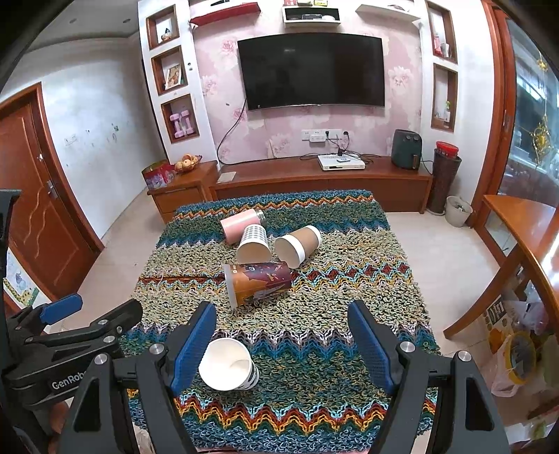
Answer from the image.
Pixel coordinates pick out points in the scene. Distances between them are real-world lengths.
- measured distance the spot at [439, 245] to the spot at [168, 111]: 241.6 centimeters
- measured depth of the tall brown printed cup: 36.3 centimeters
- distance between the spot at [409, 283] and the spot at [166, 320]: 51.4 centimeters
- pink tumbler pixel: [239, 225]
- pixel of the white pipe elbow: not visible
